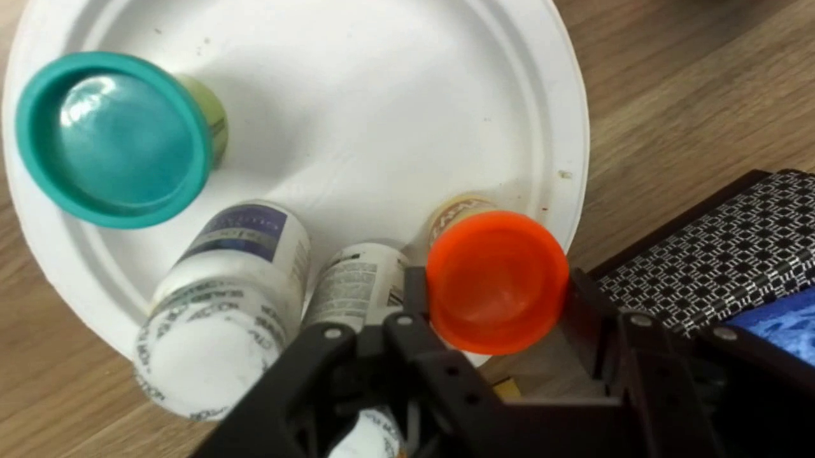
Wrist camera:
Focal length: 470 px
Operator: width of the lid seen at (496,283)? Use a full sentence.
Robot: The lid seen at (496,283) is roughly 0.048 m across.
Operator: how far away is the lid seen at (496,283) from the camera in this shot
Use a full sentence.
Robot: The camera is separated from the lid seen at (496,283) by 0.160 m.
